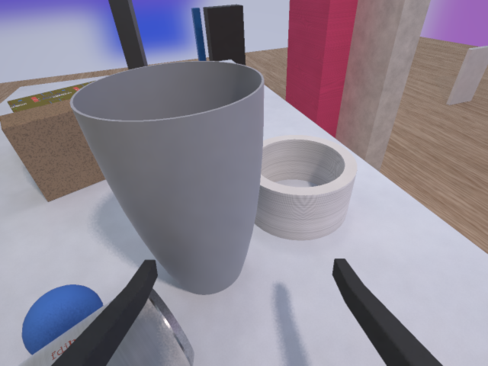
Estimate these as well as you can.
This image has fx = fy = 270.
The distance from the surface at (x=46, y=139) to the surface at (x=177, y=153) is 22.4 centimetres.
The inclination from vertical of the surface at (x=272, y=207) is 0°.
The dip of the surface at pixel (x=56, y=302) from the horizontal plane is 9°.
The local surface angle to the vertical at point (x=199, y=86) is 1°.
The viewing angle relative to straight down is 53°.
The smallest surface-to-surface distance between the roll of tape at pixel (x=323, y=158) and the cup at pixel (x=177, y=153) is 1.7 centimetres.
